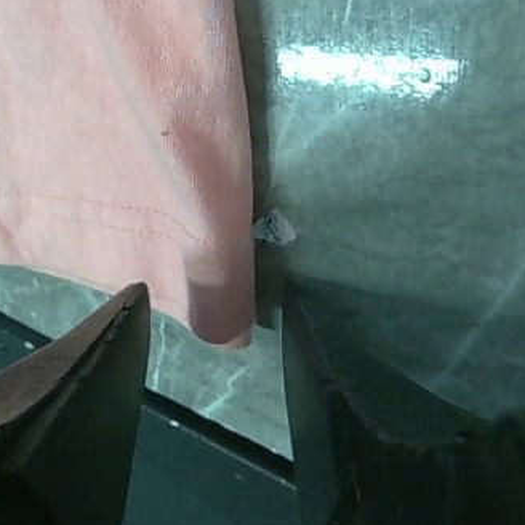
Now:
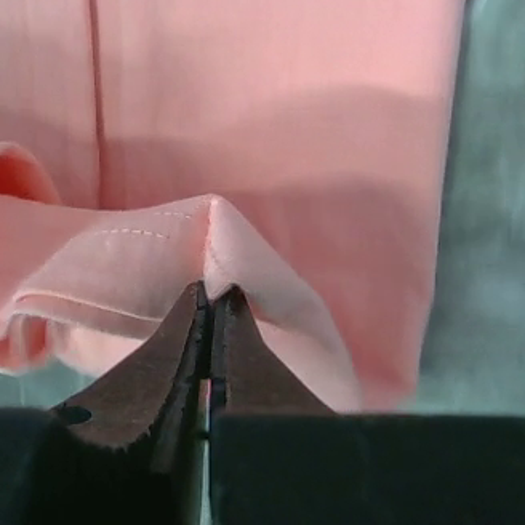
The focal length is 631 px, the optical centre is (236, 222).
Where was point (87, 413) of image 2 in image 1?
on the gripper
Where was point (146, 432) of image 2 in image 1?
on the gripper
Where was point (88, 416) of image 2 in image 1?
on the gripper
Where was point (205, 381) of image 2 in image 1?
on the gripper
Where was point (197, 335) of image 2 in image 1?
on the gripper
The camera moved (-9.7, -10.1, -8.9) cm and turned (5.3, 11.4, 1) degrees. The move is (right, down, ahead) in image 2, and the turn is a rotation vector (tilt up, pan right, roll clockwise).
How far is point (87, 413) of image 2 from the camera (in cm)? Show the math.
In image 1: it moves with the camera, so can't triangulate
Depth by eye ~ 7.4 cm
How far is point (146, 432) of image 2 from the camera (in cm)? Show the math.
In image 1: it moves with the camera, so can't triangulate
Depth by eye ~ 6.5 cm
